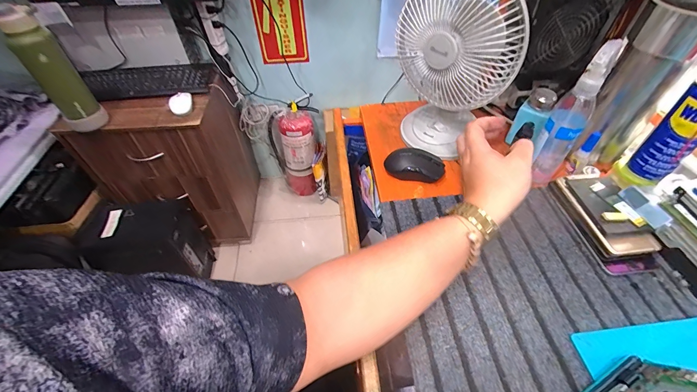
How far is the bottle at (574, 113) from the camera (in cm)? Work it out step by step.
Edge pixels: (626, 39), (532, 183)
Physical size ≈ 24.8 cm
Size in the image = sqrt((626 - 532)^2 + (183 - 39)^2) = 172 px
Focal length ≈ 310 px
Depth = focal length * physical size / size in the image = 310 * 24.8 / 172 = 44.7 cm
